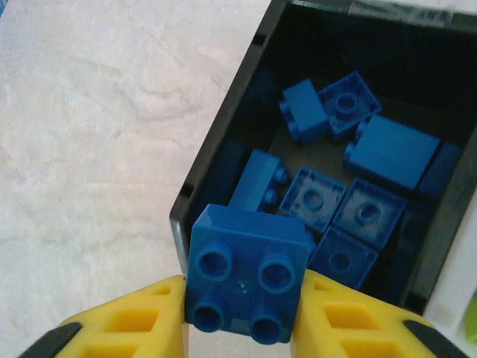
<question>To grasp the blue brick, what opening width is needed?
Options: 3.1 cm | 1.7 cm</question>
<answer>3.1 cm</answer>
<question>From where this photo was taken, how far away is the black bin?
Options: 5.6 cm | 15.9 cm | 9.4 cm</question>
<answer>15.9 cm</answer>
